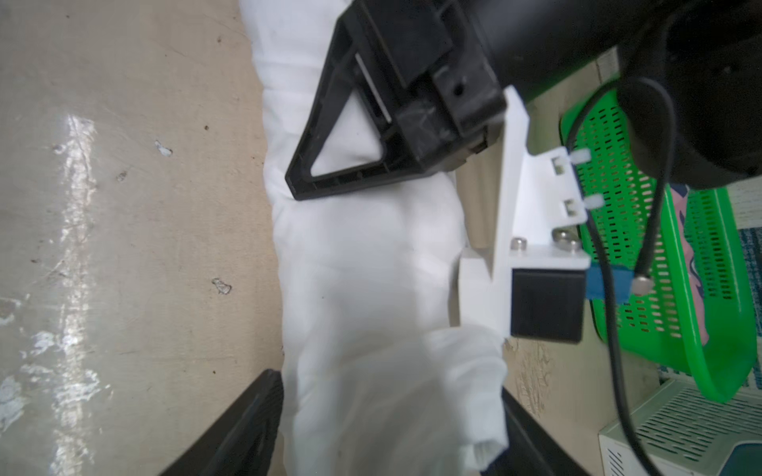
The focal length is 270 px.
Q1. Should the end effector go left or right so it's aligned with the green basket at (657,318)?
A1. right

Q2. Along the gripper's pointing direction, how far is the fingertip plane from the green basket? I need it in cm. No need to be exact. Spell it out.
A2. sixteen centimetres

